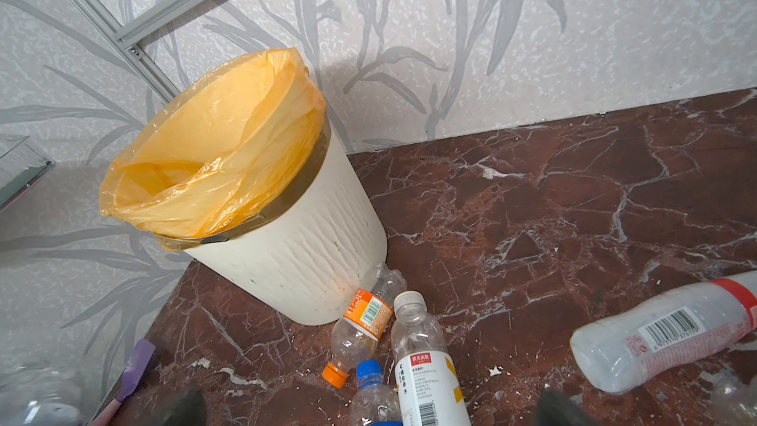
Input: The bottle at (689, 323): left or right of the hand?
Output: Right.
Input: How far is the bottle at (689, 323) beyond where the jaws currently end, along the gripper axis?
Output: 15.4 centimetres.
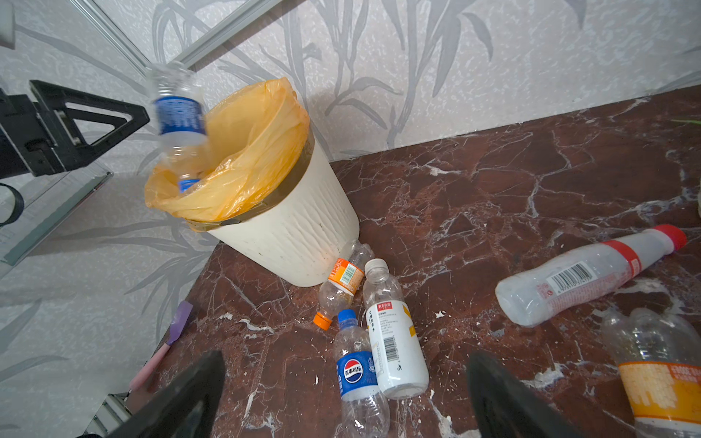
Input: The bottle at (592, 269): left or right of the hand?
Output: Right.
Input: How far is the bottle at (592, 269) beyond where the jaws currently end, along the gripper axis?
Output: 16.5 centimetres.
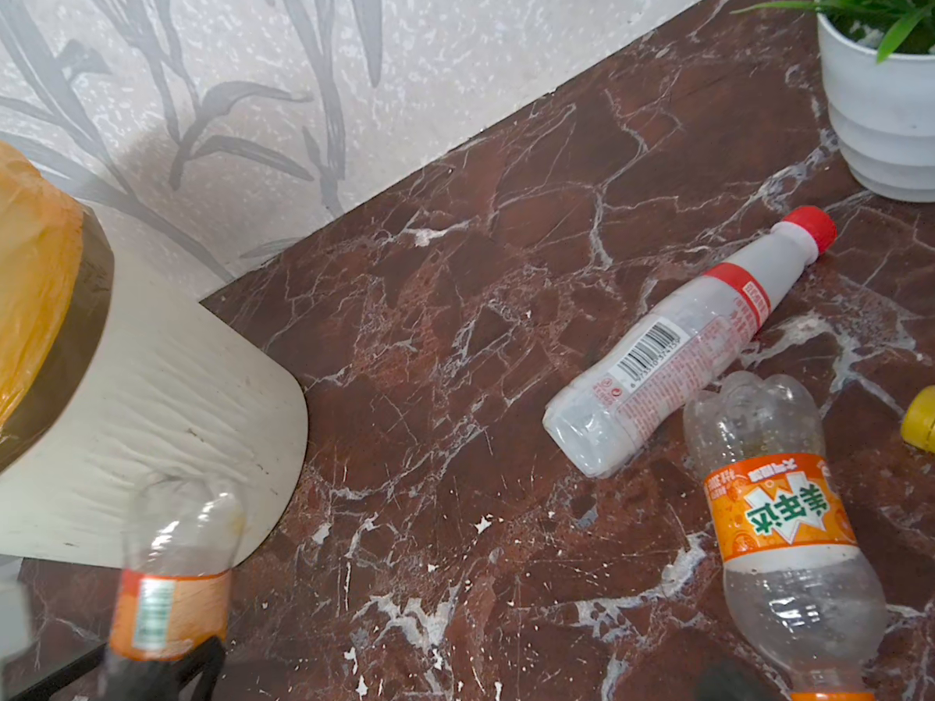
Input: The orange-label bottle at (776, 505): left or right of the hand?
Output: Right.
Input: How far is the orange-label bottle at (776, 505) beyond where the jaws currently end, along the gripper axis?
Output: 13.6 centimetres.
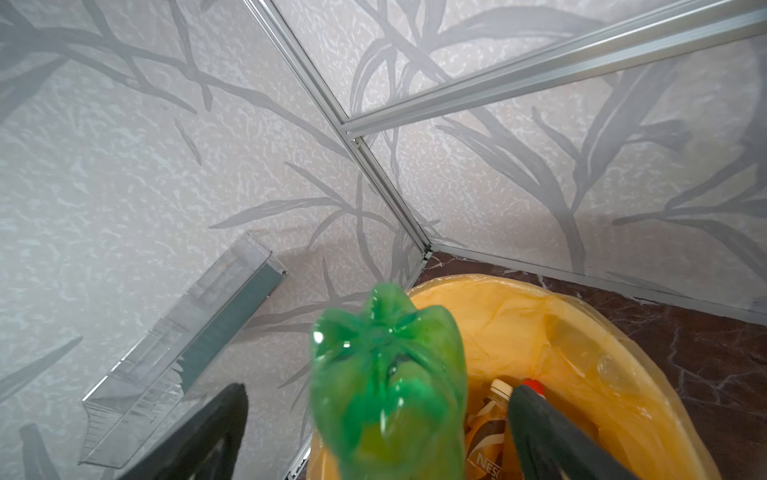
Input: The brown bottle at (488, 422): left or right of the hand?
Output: Right.
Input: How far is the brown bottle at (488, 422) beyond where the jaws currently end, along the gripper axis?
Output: 16.2 centimetres.
